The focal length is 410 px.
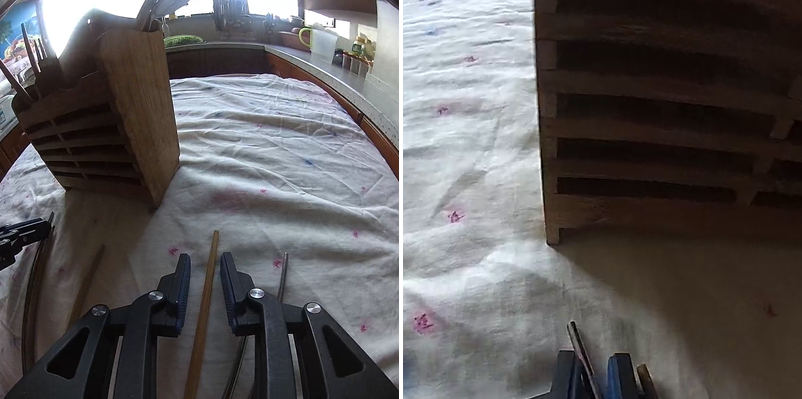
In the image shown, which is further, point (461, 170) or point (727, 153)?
point (461, 170)

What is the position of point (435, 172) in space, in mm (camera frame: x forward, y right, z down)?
(174, -75, -14)

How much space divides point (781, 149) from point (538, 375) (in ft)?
0.35

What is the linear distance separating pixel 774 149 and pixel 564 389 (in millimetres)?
96

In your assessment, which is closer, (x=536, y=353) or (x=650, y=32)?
(x=650, y=32)

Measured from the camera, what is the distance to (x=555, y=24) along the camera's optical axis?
92mm

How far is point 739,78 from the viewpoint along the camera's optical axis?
104 mm

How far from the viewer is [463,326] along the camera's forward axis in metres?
0.13

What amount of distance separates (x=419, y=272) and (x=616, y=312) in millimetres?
74

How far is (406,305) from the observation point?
131mm

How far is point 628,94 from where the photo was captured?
0.11 meters

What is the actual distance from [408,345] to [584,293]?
0.212ft

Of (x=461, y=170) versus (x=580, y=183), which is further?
(x=461, y=170)

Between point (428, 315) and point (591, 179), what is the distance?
73 millimetres

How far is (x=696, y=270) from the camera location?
0.15 meters

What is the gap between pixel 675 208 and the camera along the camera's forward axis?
0.14 metres

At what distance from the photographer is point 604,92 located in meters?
0.11

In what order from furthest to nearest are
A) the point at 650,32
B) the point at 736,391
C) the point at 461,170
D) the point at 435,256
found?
the point at 461,170, the point at 435,256, the point at 736,391, the point at 650,32

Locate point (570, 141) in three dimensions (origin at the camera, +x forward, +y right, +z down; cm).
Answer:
(12.2, -0.9, -1.7)

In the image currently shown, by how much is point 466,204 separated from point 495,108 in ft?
0.22

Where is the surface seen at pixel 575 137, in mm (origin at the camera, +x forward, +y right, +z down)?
(120, -8, -18)

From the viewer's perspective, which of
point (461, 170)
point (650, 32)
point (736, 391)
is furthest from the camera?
point (461, 170)

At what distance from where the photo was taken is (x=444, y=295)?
13.5 centimetres
